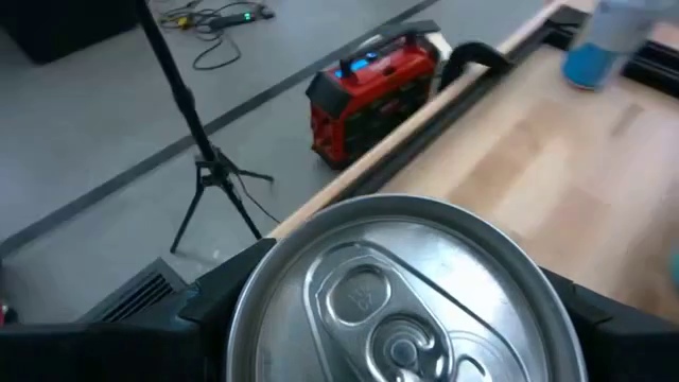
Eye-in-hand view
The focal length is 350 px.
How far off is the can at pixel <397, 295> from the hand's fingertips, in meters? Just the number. 0.043
